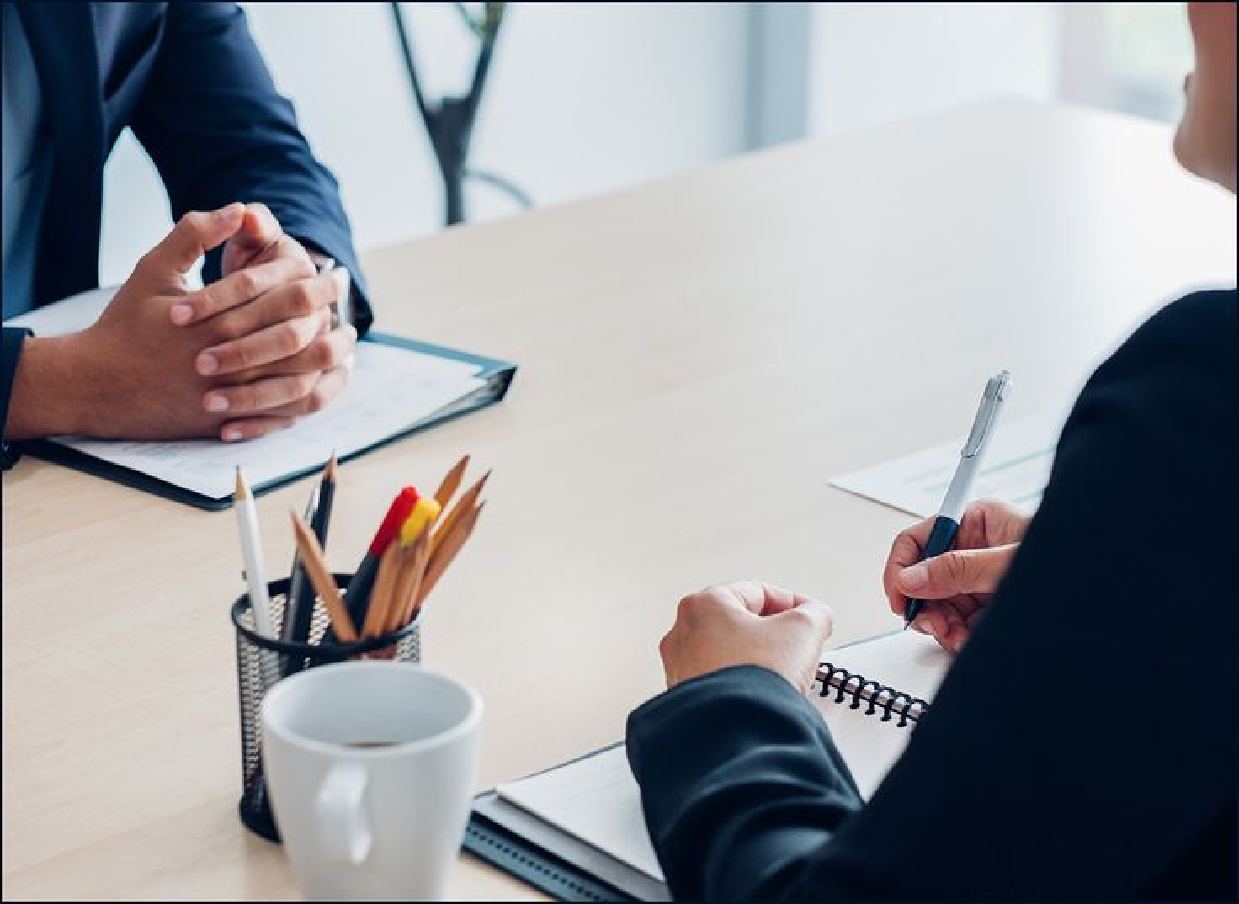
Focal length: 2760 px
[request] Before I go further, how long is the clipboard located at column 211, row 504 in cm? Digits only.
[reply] 29.0
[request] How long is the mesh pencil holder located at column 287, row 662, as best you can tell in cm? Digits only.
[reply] 11.3
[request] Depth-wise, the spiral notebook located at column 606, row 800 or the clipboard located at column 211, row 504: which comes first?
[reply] spiral notebook
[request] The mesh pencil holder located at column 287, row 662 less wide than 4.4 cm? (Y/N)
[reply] N
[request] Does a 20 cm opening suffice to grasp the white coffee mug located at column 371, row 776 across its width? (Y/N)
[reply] Y
